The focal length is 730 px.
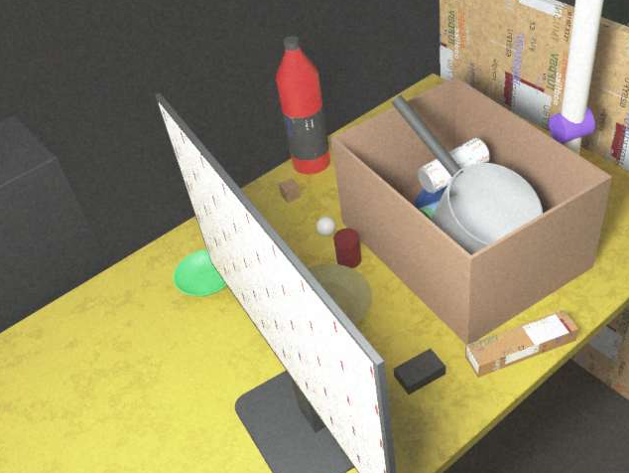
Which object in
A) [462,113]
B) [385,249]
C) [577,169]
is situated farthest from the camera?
[462,113]

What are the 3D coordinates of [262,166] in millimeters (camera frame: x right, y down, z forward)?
(-208, -280, 2947)

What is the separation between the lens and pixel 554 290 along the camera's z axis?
4.341 feet

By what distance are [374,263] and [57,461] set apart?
0.666 m

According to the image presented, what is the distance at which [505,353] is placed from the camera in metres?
1.206

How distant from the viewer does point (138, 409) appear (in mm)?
1264

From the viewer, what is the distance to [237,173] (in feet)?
9.631

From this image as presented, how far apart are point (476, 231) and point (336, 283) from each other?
28.4 centimetres

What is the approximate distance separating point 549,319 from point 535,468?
2.694ft

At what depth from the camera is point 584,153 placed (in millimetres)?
1585

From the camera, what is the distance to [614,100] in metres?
1.514

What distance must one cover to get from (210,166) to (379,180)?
0.428 m

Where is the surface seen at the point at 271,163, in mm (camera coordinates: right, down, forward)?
(-173, -292, 2953)

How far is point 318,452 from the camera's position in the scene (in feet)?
3.768

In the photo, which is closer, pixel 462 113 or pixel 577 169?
pixel 577 169

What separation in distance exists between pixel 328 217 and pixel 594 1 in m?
0.625

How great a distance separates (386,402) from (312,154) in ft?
3.176

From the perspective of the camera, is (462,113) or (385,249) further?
(462,113)

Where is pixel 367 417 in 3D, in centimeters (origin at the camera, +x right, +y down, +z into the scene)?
(5.7, 19.4, 78.3)

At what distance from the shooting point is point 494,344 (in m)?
1.221

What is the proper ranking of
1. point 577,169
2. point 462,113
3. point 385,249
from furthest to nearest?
point 462,113 > point 385,249 > point 577,169

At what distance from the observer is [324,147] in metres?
1.626
